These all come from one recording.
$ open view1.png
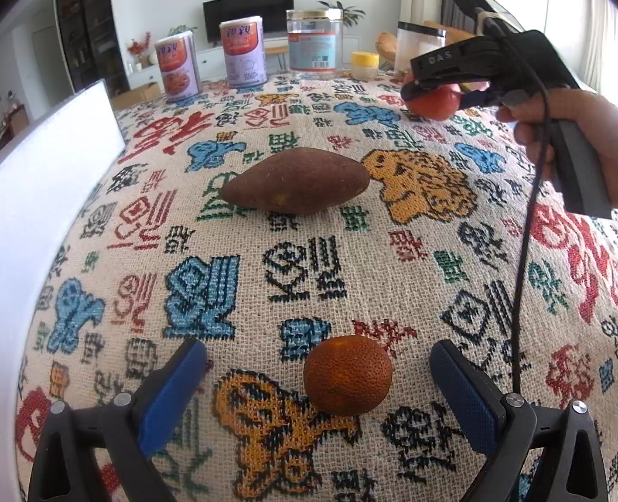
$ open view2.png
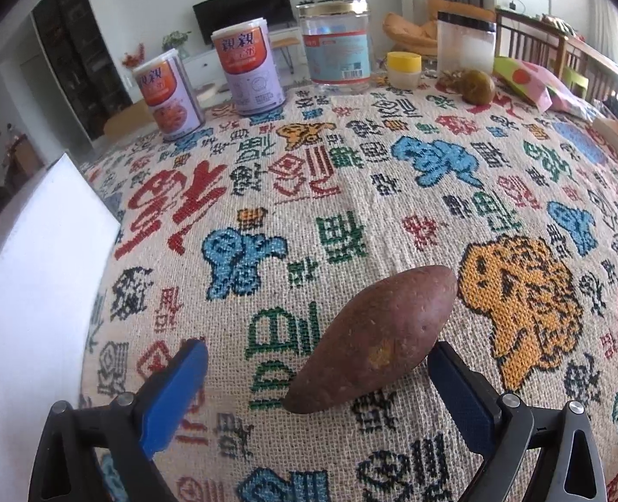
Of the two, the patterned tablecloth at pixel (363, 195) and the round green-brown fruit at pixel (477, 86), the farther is the round green-brown fruit.
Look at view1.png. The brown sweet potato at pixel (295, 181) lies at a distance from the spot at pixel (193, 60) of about 15.0 in.
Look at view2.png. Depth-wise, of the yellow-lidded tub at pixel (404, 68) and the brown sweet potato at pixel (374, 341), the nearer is the brown sweet potato.
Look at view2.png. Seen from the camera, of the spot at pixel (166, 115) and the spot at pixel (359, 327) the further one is the spot at pixel (166, 115).
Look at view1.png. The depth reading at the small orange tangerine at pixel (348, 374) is 3.2 in.
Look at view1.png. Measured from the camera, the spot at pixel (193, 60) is 12.9 in away.
